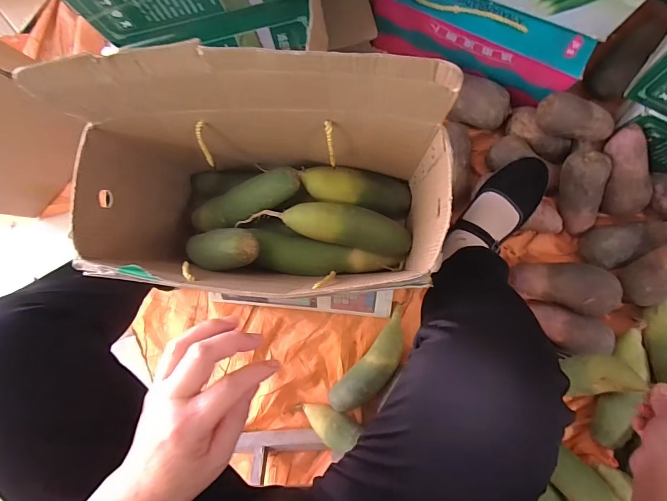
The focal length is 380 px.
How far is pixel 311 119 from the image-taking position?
0.391m

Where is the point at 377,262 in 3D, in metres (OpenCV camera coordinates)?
(0.062, 0.018, 0.550)

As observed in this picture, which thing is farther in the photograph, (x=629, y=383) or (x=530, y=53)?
(x=530, y=53)

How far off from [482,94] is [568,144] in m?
0.168

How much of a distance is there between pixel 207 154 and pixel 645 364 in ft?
2.389

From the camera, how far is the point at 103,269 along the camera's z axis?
0.380 meters

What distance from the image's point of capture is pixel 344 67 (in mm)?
282

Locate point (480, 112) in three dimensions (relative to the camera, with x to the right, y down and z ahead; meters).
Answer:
(0.249, -0.235, 0.655)

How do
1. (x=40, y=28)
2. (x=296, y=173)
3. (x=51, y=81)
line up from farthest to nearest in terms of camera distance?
(x=40, y=28) → (x=296, y=173) → (x=51, y=81)

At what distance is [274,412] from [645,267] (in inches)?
26.11

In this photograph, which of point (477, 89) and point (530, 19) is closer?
point (530, 19)

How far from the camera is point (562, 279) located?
620 mm

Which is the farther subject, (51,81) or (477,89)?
(477,89)

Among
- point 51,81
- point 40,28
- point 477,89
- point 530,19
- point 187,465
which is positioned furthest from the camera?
point 40,28

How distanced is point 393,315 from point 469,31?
47.3cm

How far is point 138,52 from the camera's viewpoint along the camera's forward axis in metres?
0.281

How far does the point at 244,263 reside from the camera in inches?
18.70

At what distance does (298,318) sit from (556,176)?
1.700ft

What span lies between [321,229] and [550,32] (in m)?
0.457

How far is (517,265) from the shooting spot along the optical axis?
0.661m

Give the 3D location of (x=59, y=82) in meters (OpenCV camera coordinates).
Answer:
(-0.222, -0.135, 0.300)

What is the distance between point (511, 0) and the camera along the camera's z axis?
570 millimetres

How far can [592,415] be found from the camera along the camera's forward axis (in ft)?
2.211
